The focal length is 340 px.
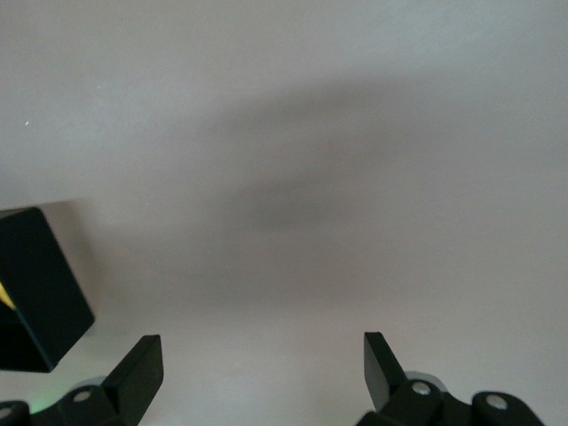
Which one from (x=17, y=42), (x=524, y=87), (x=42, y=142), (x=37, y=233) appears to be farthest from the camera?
(x=37, y=233)

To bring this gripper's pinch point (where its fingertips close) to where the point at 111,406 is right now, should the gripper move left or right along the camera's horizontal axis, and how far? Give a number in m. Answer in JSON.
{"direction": "left", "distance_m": 0.041}

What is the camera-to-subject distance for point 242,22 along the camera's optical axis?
350mm

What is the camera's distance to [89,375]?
27.08 inches

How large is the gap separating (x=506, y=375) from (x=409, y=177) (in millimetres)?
296

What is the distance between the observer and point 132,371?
0.120 m

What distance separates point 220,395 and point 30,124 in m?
0.520

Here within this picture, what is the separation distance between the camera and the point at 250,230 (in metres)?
0.448

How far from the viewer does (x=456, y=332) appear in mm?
428

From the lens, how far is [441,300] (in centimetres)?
41.6

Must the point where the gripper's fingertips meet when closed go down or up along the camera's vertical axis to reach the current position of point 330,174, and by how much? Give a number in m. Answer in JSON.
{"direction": "up", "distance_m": 0.105}

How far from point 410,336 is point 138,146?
1.418 feet

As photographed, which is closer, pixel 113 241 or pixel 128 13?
pixel 128 13

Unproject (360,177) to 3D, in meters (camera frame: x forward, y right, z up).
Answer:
(0.382, 0.083, 0.041)

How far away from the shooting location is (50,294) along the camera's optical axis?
523 mm

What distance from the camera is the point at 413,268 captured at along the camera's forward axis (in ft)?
1.342

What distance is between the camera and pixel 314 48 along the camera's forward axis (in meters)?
0.342

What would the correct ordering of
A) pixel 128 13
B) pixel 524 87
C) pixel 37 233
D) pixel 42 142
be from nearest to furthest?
pixel 524 87 → pixel 128 13 → pixel 42 142 → pixel 37 233

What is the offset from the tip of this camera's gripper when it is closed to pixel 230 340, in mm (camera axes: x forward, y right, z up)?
(376, -77, -139)

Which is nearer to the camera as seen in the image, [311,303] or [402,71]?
[402,71]

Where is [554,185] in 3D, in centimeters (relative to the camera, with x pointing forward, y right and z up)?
(33.5, 26.4, 2.8)

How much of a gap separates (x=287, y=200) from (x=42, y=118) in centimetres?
35.6

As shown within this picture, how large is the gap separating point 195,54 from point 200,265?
0.911 ft

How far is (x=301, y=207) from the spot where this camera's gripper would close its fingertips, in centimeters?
26.3

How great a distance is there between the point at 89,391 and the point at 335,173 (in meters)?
0.322

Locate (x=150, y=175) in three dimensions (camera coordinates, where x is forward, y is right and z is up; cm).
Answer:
(45.5, -18.0, 5.2)

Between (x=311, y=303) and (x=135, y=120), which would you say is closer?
(x=135, y=120)
